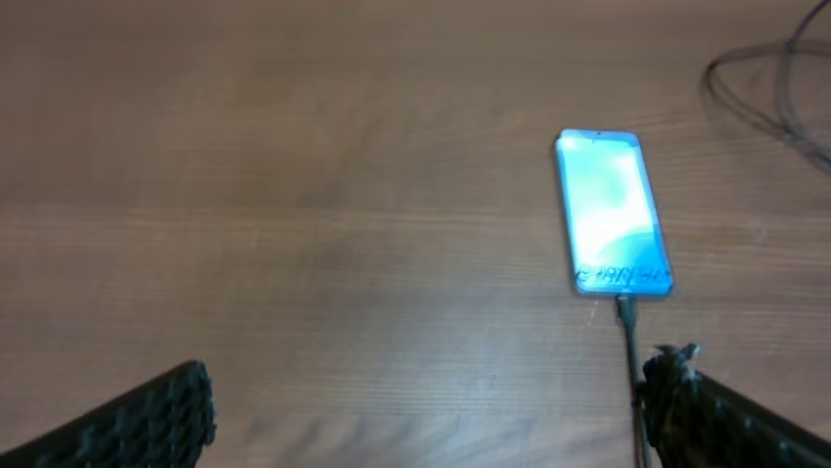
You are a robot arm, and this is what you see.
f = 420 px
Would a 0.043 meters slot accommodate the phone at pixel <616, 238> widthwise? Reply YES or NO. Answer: NO
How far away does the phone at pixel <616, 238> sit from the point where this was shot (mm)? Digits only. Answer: 341
